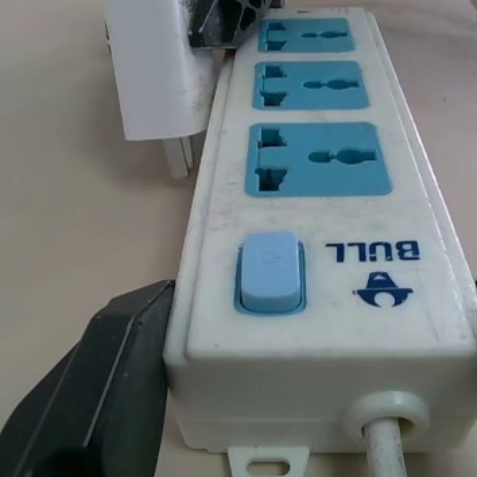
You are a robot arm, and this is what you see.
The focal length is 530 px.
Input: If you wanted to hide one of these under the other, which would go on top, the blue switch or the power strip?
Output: The power strip
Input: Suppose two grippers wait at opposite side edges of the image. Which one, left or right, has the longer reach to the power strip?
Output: Left
